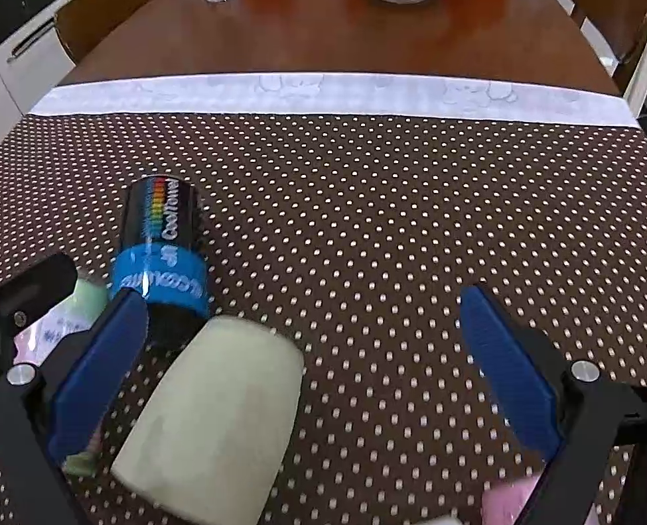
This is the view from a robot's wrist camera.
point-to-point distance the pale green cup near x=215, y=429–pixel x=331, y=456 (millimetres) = 79
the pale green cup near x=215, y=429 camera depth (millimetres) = 173
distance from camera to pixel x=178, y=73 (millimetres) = 470
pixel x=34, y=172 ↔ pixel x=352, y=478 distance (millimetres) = 461
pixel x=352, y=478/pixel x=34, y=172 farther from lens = pixel x=34, y=172
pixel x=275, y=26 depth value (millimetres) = 510
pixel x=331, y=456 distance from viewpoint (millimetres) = 219
